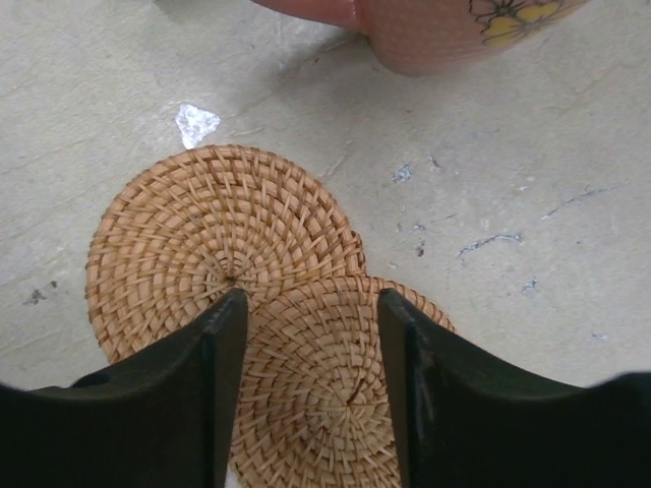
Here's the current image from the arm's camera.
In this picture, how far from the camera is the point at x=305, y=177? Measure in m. 0.173 m.
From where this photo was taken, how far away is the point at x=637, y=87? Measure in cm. 19.0 cm.
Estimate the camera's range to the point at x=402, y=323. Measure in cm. 11.1 cm.
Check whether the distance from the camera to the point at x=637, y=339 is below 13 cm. No.
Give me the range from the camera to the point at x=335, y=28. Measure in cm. 18.0 cm.
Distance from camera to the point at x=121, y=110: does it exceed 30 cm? No.
